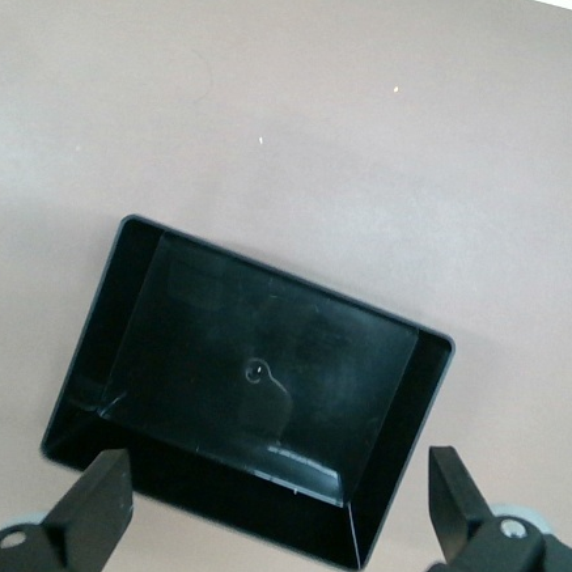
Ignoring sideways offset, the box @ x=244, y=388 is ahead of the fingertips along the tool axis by 385 millimeters.
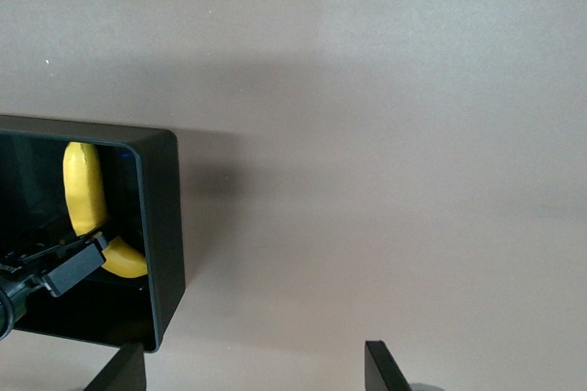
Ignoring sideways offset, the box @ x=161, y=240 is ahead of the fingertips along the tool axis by 237 millimeters.
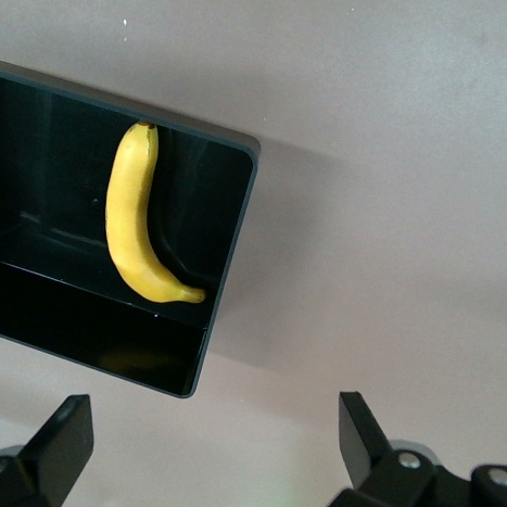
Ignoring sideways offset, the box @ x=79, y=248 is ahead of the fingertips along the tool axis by 309 millimeters.
